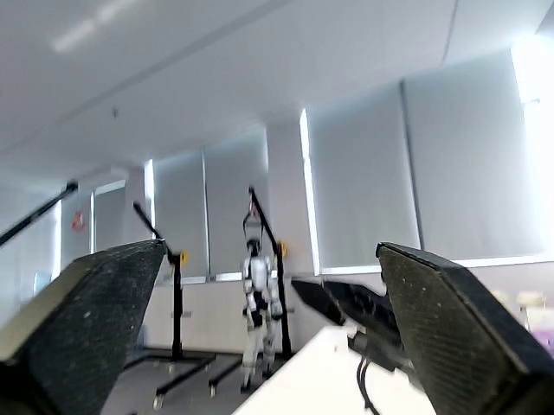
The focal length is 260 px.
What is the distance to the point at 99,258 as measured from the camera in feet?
0.220

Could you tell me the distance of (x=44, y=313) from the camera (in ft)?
0.162

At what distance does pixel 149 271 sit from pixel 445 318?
86 millimetres

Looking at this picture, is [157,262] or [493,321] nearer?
[493,321]

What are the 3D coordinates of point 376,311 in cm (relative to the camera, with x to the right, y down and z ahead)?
(8.4, 7.1, 22.1)

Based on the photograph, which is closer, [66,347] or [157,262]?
[66,347]

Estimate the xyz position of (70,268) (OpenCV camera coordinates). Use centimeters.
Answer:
(-5.0, 1.0, 6.4)

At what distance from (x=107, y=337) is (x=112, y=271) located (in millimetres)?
16

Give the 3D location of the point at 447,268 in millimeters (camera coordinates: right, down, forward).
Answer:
(44, 11, 68)

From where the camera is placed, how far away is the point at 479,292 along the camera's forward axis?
0.198ft

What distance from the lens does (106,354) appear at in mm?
64

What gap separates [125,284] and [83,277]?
14mm

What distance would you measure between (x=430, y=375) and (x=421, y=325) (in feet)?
0.039

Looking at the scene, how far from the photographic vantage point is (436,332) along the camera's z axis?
65 mm

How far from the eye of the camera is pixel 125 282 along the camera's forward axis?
7.3 centimetres

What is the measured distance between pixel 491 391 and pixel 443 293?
21 millimetres

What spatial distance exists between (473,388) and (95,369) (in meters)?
0.082

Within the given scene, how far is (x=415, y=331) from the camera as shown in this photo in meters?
0.074

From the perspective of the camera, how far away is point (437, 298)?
0.065m

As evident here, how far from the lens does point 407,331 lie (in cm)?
7.9
